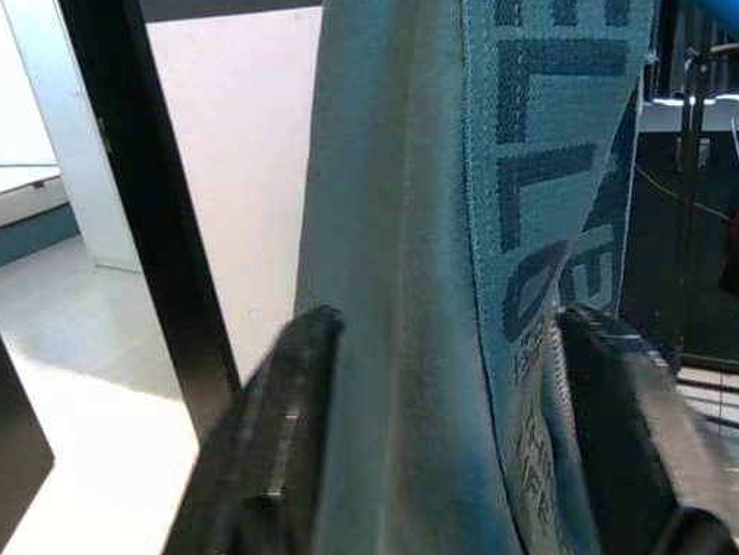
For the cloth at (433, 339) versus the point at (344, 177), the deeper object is the point at (344, 177).
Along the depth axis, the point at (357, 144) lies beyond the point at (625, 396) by 3.5 cm.
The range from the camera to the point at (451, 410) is 9.6 cm.
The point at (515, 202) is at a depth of 9.1 cm.
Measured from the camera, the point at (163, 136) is 95.9 cm away.
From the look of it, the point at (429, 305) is 9.3 cm from the camera.
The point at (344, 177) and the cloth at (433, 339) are 4.1 cm apart.
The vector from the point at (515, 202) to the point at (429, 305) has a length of 2.1 cm.
